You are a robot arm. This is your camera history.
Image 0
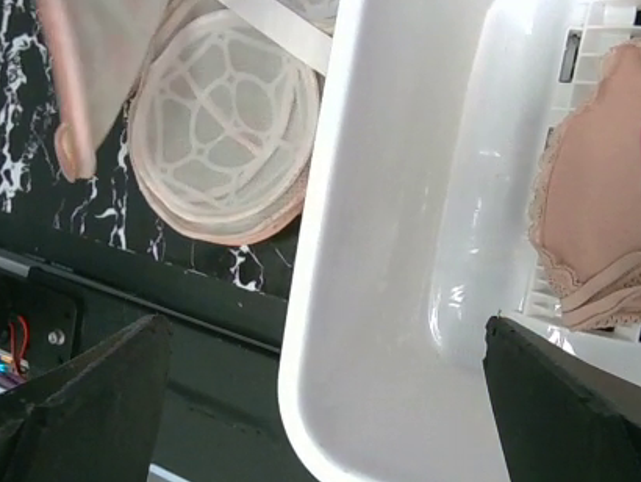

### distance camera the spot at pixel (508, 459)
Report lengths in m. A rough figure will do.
about 0.13 metres

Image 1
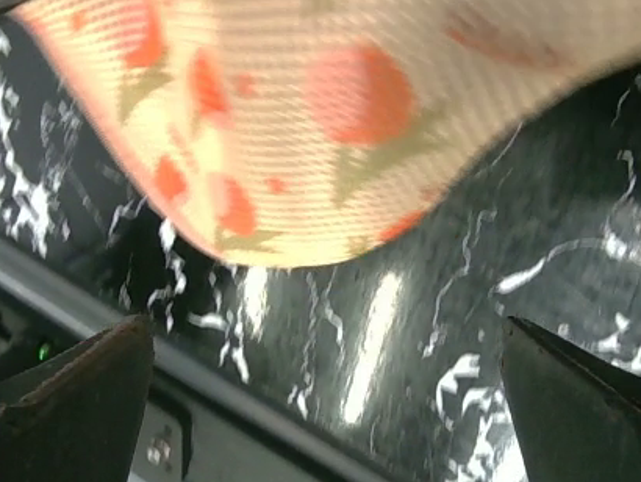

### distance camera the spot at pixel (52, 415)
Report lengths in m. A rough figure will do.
about 0.10 metres

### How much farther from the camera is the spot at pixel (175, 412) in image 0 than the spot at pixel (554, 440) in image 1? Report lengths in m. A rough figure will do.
0.37 metres

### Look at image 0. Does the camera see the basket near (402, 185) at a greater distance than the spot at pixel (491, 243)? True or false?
false

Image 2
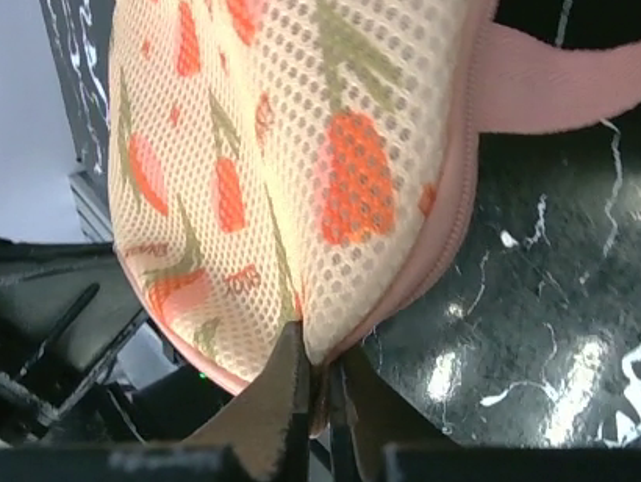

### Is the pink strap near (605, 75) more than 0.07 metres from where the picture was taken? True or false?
true

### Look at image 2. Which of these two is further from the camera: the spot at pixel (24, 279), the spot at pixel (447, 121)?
the spot at pixel (24, 279)

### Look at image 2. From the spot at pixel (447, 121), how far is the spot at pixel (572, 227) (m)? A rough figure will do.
about 0.09 metres

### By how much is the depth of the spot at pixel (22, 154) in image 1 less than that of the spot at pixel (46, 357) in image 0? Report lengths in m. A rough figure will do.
0.23 metres

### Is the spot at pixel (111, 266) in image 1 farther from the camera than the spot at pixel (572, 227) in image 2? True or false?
true

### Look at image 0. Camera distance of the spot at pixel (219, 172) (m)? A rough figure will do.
about 0.45 metres

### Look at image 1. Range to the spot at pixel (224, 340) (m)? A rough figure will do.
about 0.29 metres

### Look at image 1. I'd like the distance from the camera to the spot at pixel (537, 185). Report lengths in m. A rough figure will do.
about 0.17 metres

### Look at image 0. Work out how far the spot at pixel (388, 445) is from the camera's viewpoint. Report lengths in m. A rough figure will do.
about 0.27 metres

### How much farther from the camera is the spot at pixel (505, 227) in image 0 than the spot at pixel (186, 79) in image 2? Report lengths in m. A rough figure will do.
0.17 metres

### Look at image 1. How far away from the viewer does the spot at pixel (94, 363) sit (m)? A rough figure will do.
about 0.11 metres

